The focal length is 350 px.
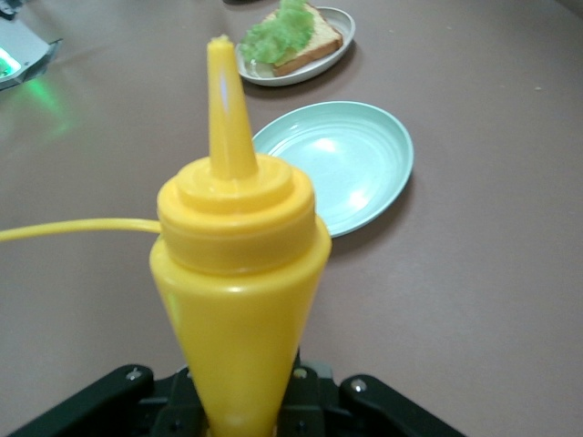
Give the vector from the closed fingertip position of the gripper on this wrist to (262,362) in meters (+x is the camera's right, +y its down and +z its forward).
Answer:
(0.003, -0.026, -0.080)

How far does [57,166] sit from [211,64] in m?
0.632

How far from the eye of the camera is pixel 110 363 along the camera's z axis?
338mm

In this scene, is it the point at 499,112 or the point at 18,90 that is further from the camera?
the point at 18,90

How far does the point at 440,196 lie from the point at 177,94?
0.473 metres

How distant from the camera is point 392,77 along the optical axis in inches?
18.61

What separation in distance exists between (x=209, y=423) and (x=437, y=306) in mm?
240

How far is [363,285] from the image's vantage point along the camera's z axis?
12.34 inches

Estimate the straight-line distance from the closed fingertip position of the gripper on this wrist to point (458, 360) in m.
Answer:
0.169

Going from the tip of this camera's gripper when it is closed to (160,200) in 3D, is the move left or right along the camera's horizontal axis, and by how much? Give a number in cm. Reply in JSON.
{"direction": "left", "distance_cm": 1.7}

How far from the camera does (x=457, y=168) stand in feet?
1.175

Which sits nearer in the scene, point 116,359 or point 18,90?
point 116,359

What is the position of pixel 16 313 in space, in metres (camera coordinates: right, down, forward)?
(-0.326, 0.110, 0.410)

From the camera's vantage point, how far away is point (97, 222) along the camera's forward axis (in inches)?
17.69

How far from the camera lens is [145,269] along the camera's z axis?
0.395 metres

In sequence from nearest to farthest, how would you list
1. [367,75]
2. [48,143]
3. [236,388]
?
1. [236,388]
2. [367,75]
3. [48,143]

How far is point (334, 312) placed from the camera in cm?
30.6

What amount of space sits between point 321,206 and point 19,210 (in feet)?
1.550

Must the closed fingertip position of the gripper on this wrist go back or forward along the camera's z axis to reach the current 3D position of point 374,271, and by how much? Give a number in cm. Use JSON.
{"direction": "forward", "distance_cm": 15.4}

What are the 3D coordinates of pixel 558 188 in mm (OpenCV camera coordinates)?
(239, -28, 315)

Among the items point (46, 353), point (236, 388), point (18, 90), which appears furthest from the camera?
point (18, 90)

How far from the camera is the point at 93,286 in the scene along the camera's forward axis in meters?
0.402

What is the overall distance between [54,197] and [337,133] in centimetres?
43.2

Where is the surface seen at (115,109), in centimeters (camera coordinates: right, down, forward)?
(-32.4, -20.0, 63.4)

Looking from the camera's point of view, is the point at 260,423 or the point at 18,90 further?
the point at 18,90

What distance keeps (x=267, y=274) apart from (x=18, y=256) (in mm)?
541

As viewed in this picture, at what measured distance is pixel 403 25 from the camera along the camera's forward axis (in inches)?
21.21
